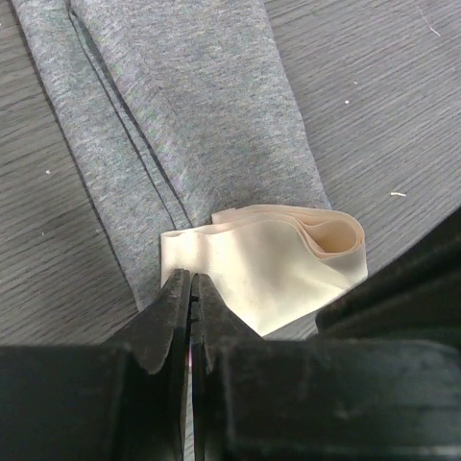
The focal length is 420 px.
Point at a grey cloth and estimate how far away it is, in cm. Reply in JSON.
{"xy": [160, 69], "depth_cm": 14.8}
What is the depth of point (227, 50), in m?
0.155
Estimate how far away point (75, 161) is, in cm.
14.5
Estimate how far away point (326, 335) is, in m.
0.131
